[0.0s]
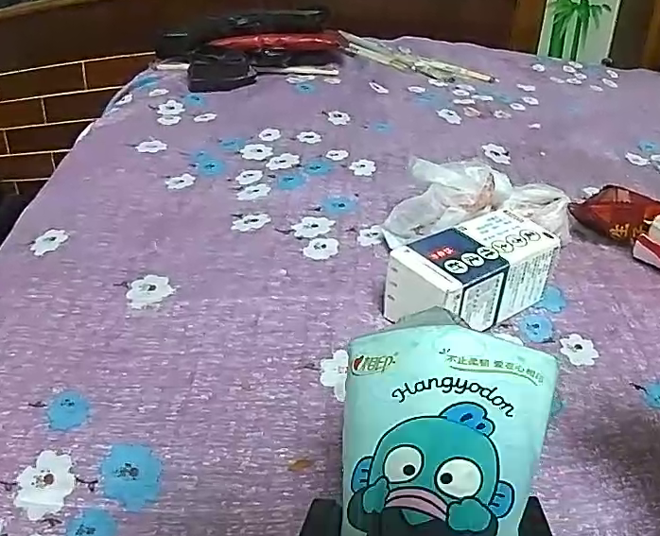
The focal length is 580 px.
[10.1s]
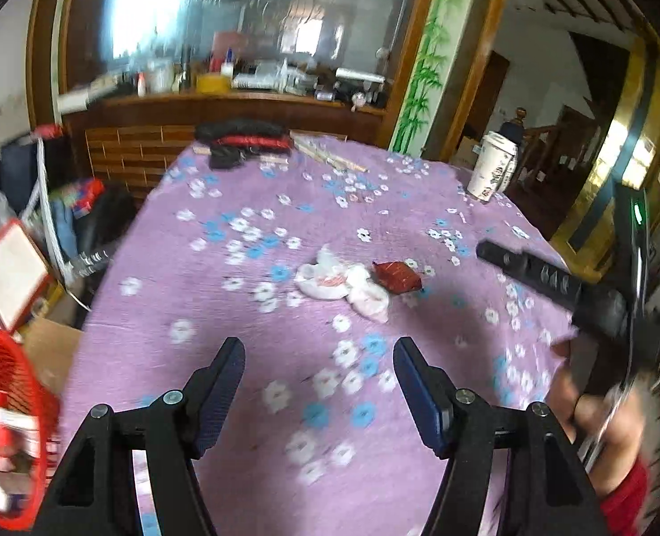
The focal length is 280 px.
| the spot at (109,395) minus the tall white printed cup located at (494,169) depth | -40.4 centimeters |
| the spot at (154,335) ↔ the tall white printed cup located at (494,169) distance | 73.5 centimeters |
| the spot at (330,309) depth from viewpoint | 28.6 centimeters |
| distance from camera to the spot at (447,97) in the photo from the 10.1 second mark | 81.5 centimeters |
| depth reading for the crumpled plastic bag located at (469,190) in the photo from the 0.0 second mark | 27.7 centimeters |
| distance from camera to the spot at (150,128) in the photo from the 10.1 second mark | 65.3 centimeters |
